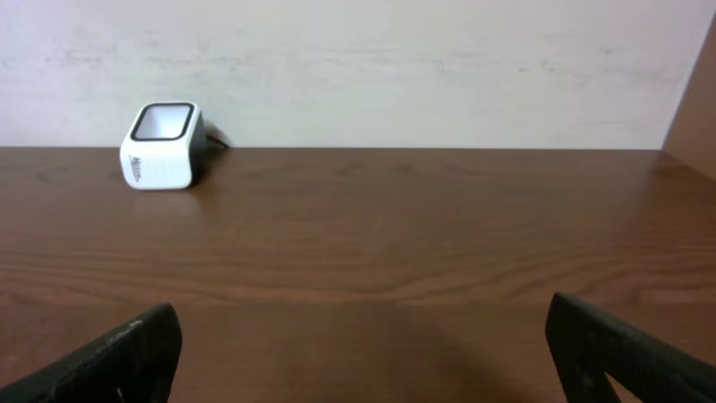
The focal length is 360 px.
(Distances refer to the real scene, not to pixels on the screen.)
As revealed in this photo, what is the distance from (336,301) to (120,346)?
25.9 centimetres

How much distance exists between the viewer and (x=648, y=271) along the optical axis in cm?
36.0

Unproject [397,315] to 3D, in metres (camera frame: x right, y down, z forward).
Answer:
(0.037, 0.099, 0.312)

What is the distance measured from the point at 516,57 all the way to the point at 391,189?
0.28 m

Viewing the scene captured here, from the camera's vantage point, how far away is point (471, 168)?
0.56 meters

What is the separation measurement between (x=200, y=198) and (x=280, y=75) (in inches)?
8.64

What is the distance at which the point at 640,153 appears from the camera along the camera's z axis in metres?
0.61

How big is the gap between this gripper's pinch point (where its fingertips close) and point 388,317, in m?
0.23

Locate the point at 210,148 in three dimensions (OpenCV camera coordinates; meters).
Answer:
(-0.243, -0.087, 0.611)

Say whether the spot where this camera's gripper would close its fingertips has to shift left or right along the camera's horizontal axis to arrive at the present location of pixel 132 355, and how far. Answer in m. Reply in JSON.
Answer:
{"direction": "left", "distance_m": 0.046}

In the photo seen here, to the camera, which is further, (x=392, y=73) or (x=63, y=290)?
(x=392, y=73)

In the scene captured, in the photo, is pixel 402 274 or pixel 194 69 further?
pixel 194 69

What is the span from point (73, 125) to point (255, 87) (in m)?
0.31

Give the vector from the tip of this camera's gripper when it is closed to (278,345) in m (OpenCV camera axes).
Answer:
(-0.060, 0.079, 0.190)

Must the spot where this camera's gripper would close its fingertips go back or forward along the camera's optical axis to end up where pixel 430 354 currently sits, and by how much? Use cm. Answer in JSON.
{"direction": "forward", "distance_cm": 18.4}

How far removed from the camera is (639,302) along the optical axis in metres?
0.33

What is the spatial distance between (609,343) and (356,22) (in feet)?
1.71

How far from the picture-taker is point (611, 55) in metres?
0.54

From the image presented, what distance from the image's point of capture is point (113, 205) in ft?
1.50

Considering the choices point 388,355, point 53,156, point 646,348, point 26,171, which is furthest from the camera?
point 53,156

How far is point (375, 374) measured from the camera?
0.26m

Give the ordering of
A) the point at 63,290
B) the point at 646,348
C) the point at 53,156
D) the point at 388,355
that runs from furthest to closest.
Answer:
the point at 53,156
the point at 63,290
the point at 388,355
the point at 646,348

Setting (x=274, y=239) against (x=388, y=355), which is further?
(x=274, y=239)

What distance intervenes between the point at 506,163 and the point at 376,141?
209 mm

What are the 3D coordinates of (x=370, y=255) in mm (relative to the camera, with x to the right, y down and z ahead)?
(17, 58, 379)

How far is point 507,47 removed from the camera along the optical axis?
52.9 cm

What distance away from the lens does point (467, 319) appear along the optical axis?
0.31 m
